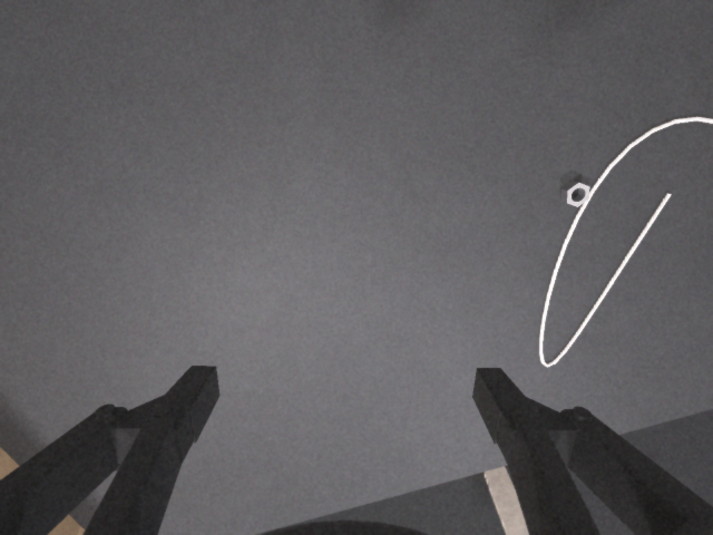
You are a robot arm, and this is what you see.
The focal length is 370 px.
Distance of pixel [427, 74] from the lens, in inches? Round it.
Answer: Around 12 in.
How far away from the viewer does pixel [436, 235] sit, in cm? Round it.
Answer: Approximately 35 cm.
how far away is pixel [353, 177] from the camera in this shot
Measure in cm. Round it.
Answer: That's 33 cm.
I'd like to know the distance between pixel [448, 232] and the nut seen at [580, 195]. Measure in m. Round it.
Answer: That's roughly 0.12 m.
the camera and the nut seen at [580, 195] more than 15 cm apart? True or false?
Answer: true
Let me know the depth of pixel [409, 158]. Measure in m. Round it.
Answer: Around 0.32 m.
